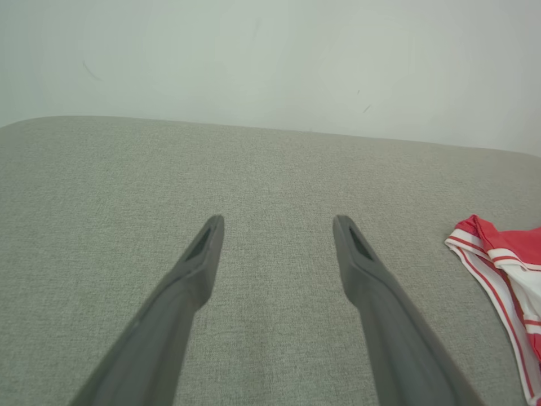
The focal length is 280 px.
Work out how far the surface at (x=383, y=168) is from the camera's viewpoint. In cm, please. I'd say 36.7 cm.
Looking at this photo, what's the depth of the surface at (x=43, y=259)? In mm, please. Roughly 209 mm.
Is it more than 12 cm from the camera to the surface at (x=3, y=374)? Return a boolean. true
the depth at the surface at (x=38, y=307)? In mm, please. 183 mm or so.
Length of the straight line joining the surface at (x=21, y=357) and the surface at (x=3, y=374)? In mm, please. Estimated: 11 mm.
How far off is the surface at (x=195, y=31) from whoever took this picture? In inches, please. Estimated at 18.7 in.
